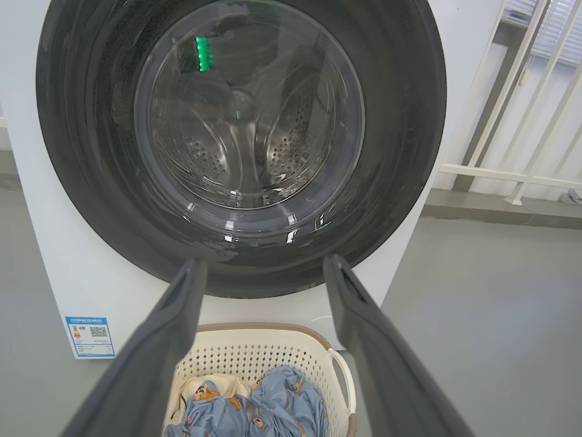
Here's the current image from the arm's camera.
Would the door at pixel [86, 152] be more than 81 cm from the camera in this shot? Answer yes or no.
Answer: No
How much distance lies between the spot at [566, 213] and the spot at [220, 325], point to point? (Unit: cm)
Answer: 192.0 cm
